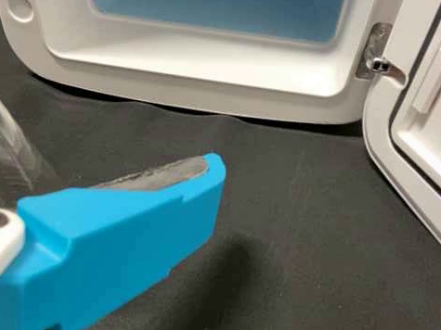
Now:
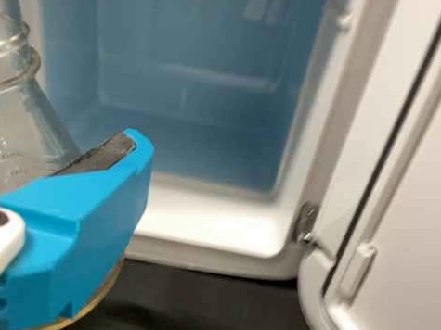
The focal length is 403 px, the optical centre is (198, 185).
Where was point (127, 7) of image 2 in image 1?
out of view
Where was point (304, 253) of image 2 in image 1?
[371, 84]
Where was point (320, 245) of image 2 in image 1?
[392, 65]
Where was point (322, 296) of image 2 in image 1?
[390, 125]
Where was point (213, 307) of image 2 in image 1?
[269, 148]
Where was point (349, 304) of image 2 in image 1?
[422, 124]
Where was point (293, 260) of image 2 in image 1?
[357, 100]
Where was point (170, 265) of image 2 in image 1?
[223, 115]
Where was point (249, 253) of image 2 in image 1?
[308, 94]
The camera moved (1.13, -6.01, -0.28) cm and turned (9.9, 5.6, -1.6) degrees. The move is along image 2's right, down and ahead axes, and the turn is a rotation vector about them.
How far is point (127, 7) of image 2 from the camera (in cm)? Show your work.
Match in image 1: out of view, so can't triangulate
Depth ≈ 40.1 cm
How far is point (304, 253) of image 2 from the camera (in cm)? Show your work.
Match in image 1: (371, 84)
Lens distortion: small
Corrected for the turn = (371, 84) rotated by (-9.9, -5.6, 1.6) degrees = (324, 162)
Disparity in y = 162 - 253 = -91 px
Pixels from centre = 162 - 185 = -23 px
Depth = (focal length × move down - pixels from centre × move ahead) / disparity = (403 × (-6.01) - (-23) × (-0.28)) / (-91) = (-2422.03 - 6.44) / (-91) = -2428.47 / (-91) = 26.7 cm
